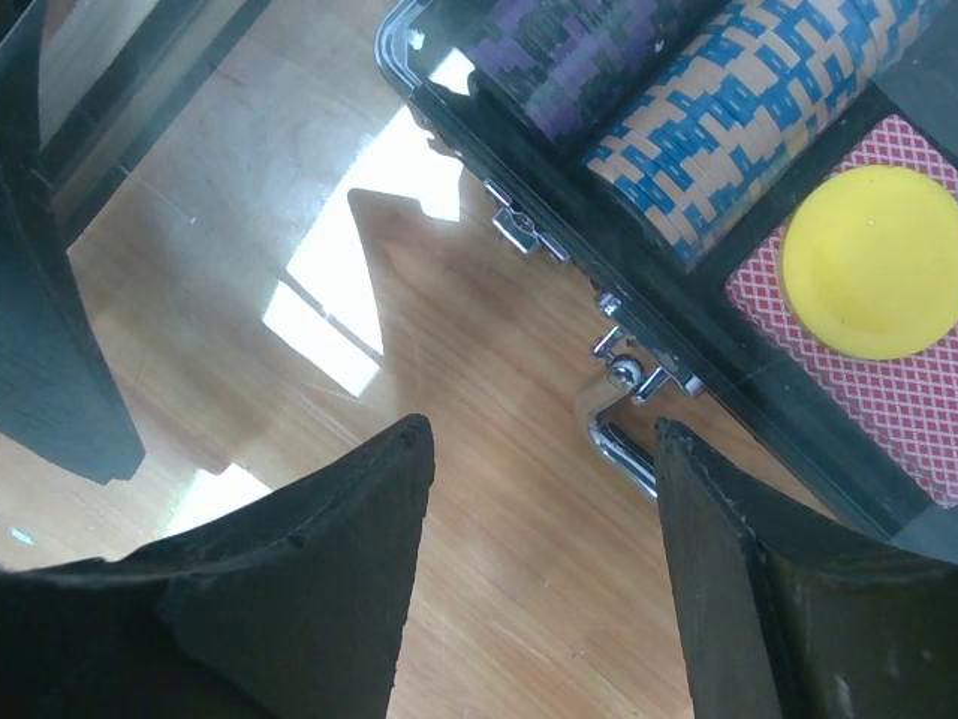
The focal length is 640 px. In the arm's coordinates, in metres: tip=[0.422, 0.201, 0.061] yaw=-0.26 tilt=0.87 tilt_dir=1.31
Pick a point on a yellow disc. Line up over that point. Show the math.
Yellow disc: pixel (877, 255)
Going straight down, the gripper lands at: (551, 415)
Gap right in the picture ≈ 0.085 m
Gap up in the picture ≈ 0.042 m
Picture right, in the arm's axes = (cos(yaw), sin(yaw)) = (cos(-0.26), sin(-0.26)) = (0.966, -0.257)
Picture up, in the arm's axes = (-sin(yaw), cos(yaw)) = (0.257, 0.966)
Move = gap right × picture right + gap up × picture up = 0.085 × (0.966, -0.257) + 0.042 × (0.257, 0.966) = (0.093, 0.019) m
Goal = tip + move = (0.422, 0.201) + (0.093, 0.019) = (0.515, 0.220) m
Distance to move = √(0.093² + 0.019²) = 0.095 m
Lined up to begin with (within 0.02 m)? 0.095 ≥ 0.02, so no
